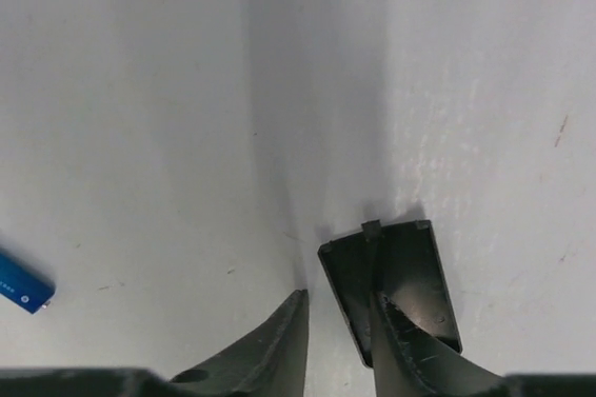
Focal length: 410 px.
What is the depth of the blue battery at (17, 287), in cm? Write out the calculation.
Real size ≈ 1.1 cm
Endpoints: (10, 299), (28, 271)
Size in the image = √((28 − 10)² + (299 − 271)²) = 33 px
Depth = focal length × real size / size in the image = 410 × 1.1 / 33 = 13.7 cm
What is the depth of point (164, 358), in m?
0.169
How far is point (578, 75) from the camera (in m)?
0.119
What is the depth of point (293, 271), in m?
0.150
